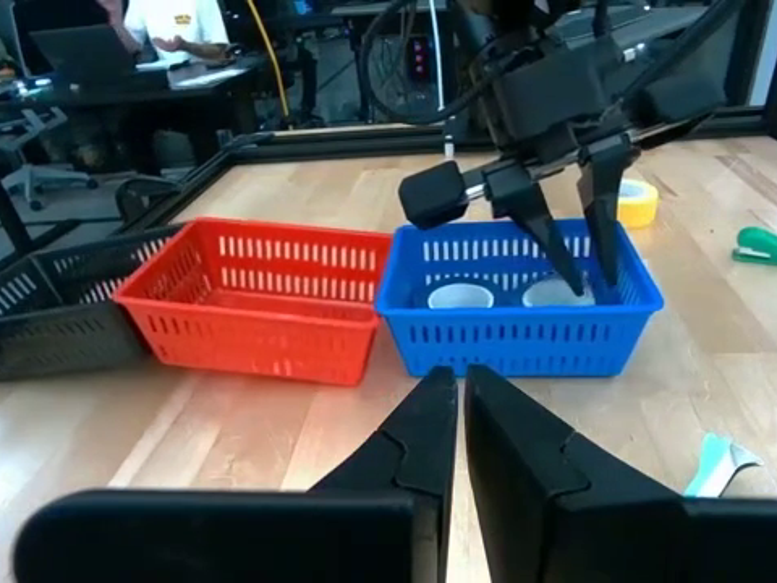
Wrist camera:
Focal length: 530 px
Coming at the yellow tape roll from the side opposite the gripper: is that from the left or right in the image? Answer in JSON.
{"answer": "right"}
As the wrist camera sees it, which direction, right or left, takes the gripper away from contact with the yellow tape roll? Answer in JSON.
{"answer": "left"}
